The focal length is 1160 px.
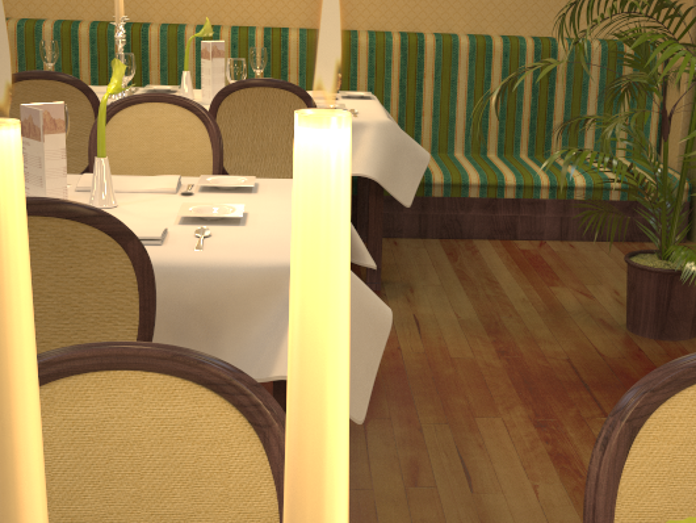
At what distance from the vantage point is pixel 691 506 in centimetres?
139

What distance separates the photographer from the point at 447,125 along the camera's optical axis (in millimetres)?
6665

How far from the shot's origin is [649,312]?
4545 mm

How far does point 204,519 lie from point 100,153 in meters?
1.84

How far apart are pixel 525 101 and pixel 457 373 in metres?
2.91

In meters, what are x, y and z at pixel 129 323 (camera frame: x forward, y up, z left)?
(2.33, -0.12, 0.43)

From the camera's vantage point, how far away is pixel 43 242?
2.24m

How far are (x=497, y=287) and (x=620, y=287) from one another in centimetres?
58

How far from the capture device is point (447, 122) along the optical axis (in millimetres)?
6663

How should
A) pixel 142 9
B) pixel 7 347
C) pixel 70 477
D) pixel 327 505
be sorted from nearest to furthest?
pixel 327 505
pixel 7 347
pixel 70 477
pixel 142 9

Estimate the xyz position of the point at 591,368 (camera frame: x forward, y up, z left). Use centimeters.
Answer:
(421, -39, -89)

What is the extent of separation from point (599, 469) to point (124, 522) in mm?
565

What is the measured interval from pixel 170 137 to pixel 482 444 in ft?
4.72

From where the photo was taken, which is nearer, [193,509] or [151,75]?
[193,509]

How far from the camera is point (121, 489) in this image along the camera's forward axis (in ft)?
4.47

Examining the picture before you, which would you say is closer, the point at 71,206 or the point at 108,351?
the point at 108,351

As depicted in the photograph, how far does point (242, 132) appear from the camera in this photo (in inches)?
182

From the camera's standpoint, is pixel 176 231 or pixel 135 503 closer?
pixel 135 503

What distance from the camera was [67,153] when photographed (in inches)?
184

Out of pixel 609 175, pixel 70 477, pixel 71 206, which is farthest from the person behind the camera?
pixel 609 175

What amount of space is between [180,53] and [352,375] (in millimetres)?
4257

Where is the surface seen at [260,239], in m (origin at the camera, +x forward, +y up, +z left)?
(2.77, 0.05, 0.21)

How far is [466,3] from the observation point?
21.9ft
